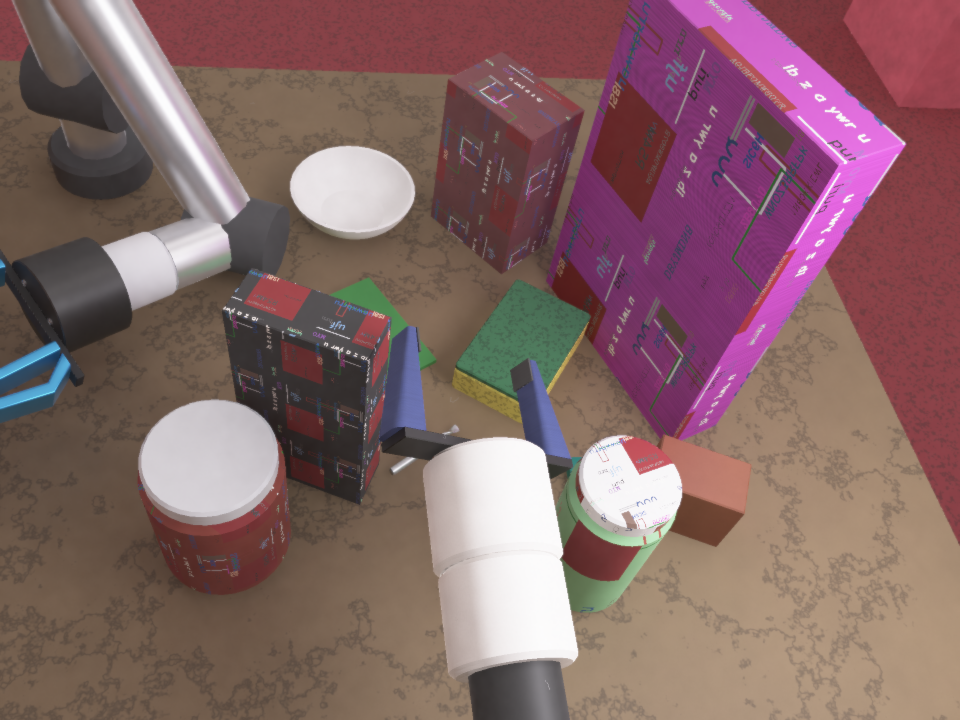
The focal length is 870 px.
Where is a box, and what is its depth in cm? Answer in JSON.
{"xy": [502, 159], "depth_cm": 70.9}
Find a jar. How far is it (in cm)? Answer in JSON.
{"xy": [216, 495], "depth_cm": 50.3}
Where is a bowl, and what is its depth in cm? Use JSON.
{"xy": [352, 191], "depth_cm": 82.9}
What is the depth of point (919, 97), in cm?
263.5
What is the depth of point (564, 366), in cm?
73.6
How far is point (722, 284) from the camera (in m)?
0.583
